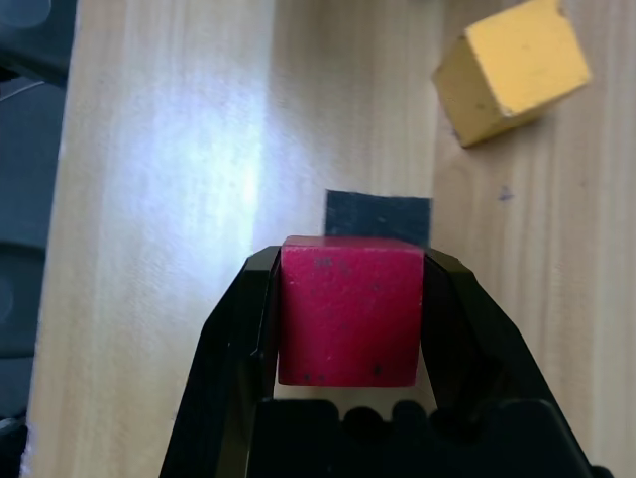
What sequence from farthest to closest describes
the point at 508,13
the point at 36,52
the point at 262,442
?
the point at 36,52 → the point at 508,13 → the point at 262,442

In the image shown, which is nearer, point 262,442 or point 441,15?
point 262,442

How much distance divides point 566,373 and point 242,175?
0.176 metres

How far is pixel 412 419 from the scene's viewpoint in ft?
0.195

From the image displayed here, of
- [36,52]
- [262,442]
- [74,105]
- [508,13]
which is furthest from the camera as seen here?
[36,52]

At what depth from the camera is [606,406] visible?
18.4 centimetres

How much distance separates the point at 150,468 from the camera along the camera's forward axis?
17.1 cm

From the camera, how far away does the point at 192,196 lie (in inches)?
7.11

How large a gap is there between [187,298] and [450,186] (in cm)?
13.2

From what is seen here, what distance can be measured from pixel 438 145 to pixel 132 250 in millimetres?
150

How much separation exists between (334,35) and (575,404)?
0.676 feet

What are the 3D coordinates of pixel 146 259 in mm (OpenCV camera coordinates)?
(-77, 9, 177)

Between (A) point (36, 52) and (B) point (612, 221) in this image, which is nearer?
(B) point (612, 221)

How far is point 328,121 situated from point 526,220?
10.5 cm

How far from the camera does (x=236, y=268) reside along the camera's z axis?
18.1 centimetres

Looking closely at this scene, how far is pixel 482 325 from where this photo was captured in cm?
9.2

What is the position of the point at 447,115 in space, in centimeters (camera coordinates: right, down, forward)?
(6.2, -5.9, 19.2)

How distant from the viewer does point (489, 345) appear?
88 mm

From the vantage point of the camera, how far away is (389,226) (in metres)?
0.187

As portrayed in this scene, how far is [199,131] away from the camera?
183 mm

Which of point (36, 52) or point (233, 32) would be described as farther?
point (36, 52)

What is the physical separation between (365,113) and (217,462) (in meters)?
0.165

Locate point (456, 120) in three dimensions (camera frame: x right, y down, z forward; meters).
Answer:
(0.064, -0.055, 0.185)
